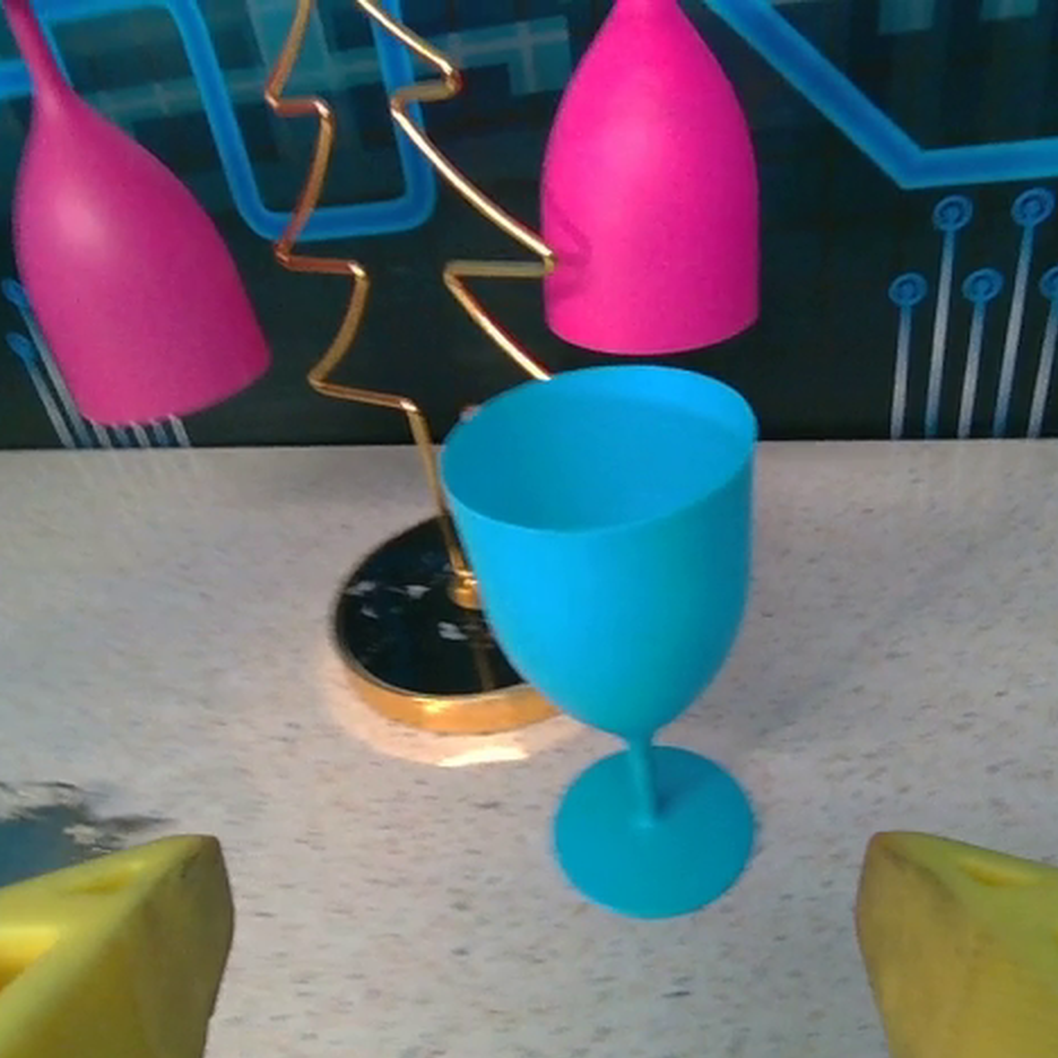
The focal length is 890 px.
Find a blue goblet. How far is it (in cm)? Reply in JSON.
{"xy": [606, 566], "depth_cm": 20.5}
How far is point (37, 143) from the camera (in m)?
0.32
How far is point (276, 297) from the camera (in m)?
0.58
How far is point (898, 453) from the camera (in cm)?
50.2
